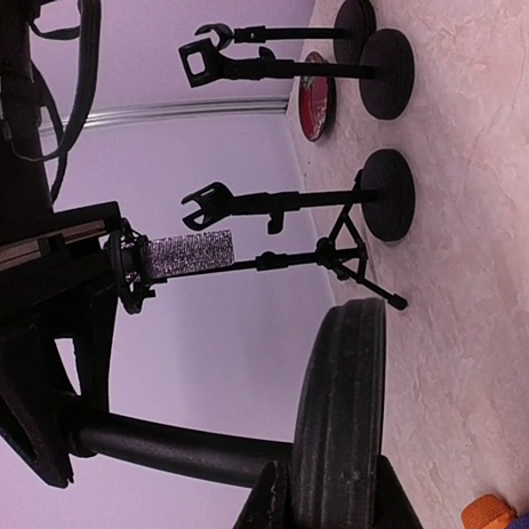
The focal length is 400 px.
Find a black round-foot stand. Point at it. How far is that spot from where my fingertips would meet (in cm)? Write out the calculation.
Where the fingertips would meet: at (324, 474), depth ≈ 9.4 cm
Black round-foot stand: at (387, 171), depth ≈ 44.7 cm
Forward = object depth - fingertip depth = 44.7 - 9.4 = 35.3 cm
Right of the fingertips ≈ 7.7 cm
Down from the fingertips ≈ -16.8 cm
Total distance = √(forward² + right² + down²) = √(35.3² + 7.7² + (-16.8)²) = 39.8 cm
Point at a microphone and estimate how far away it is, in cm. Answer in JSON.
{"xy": [486, 517], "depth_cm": 29.5}
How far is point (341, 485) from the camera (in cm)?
6.6
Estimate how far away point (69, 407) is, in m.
0.129
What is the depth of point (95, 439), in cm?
12.2
